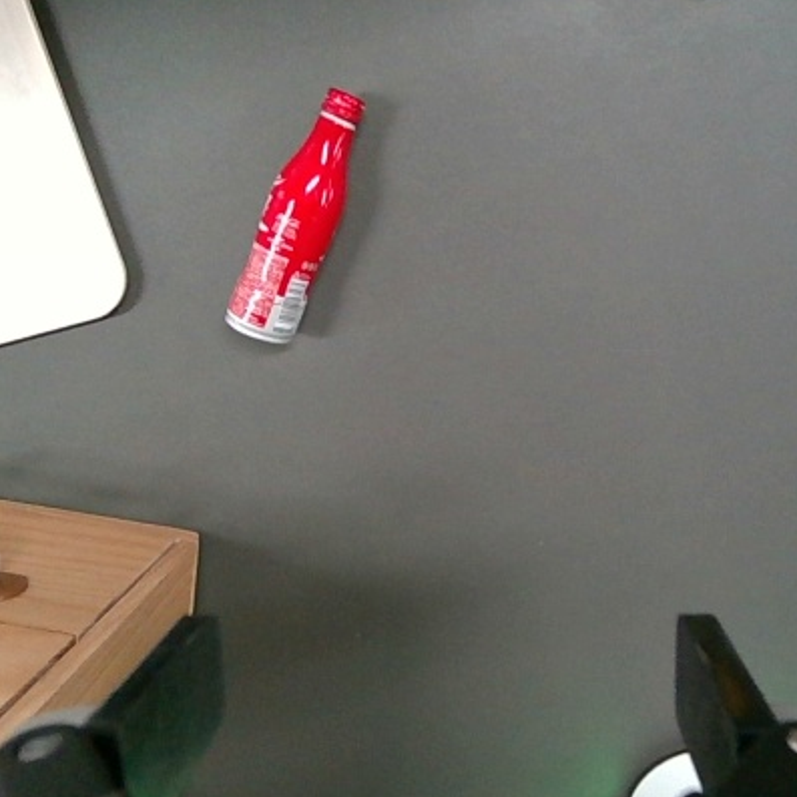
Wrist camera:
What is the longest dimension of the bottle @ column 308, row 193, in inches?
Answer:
7.4 inches
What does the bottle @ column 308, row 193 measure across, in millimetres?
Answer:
51 millimetres
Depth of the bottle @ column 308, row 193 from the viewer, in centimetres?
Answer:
53.9 centimetres
